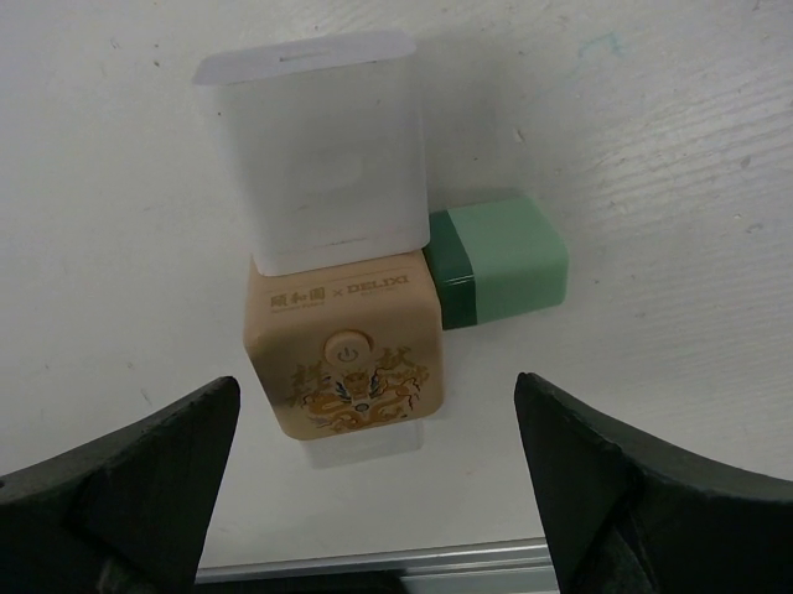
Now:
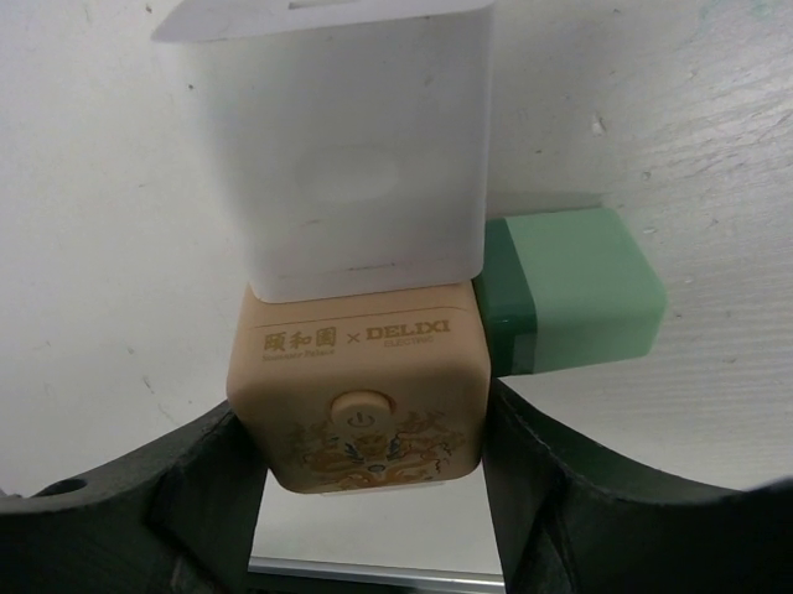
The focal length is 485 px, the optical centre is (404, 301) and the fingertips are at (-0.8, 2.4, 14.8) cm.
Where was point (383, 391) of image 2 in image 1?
[363, 330]
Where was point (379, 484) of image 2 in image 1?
[365, 425]
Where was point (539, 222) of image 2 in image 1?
[474, 209]
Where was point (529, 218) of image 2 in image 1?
[467, 207]
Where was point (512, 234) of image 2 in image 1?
[452, 219]
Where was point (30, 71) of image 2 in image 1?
[47, 117]
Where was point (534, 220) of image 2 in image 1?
[470, 208]
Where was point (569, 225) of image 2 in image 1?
[500, 211]
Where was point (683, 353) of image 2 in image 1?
[605, 313]
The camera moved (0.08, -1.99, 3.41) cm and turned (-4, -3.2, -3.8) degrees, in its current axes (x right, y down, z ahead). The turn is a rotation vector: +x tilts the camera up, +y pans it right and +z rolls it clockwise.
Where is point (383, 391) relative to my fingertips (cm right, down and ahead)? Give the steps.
Match in image 1: (363, 330)
Lens distortion: small
Corrected for the turn = (363, 330) rotated by (4, 3.2, 3.8) degrees = (390, 294)
Parallax in y = 294 - 391 = -97 px
Pixels from centre = 294 - 301 = -7 px
Depth = (focal length * move down - pixels from centre * move ahead) / parallax = (485 * (-1.99) - (-7) * 3.41) / (-97) = (-965.15 - (-23.87)) / (-97) = -941.28 / (-97) = 9.7 cm
Right of the camera = (x - centre x) * depth / focal length = (383 - 404) * 9.7 / 485 = -0.4 cm
Down from the camera = (y - centre y) * depth / focal length = (391 - 301) * 9.7 / 485 = 1.8 cm
From the fingertips = (right, down, depth) - fingertips = (-0.4, 1.8, 9.7) - (-0.8, 2.4, 14.8) = (0.4, -0.6, -5.1) cm
Between the fingers? no
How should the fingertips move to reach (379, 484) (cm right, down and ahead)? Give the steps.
Match in image 1: (365, 425)
Lens distortion: small
Corrected for the turn = (365, 425) rotated by (4, 3.2, 3.8) degrees = (386, 387)
Parallax in y = 387 - 484 = -97 px
Pixels from centre = 387 - 301 = 86 px
Depth = (focal length * move down - pixels from centre * move ahead) / parallax = (485 * (-1.99) - 86 * 3.41) / (-97) = (-965.15 - 293.26) / (-97) = -1258.41 / (-97) = 13.0 cm
Right of the camera = (x - centre x) * depth / focal length = (379 - 404) * 13.0 / 485 = -0.7 cm
Down from the camera = (y - centre y) * depth / focal length = (484 - 301) * 13.0 / 485 = 4.9 cm
From the fingertips = (right, down, depth) - fingertips = (-0.7, 4.9, 13.0) - (-0.8, 2.4, 14.8) = (0.1, 2.5, -1.8) cm
Between the fingers? maybe
